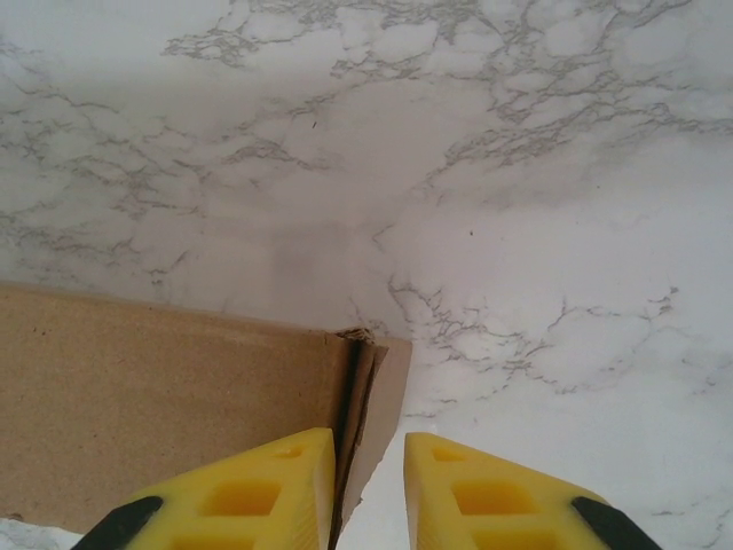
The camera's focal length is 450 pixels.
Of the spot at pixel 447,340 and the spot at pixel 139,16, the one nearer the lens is the spot at pixel 447,340.
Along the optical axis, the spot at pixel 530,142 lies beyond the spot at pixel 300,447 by 165 mm.
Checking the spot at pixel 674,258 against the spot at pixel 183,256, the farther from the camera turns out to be the spot at pixel 183,256.
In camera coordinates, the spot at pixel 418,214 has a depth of 254 mm.
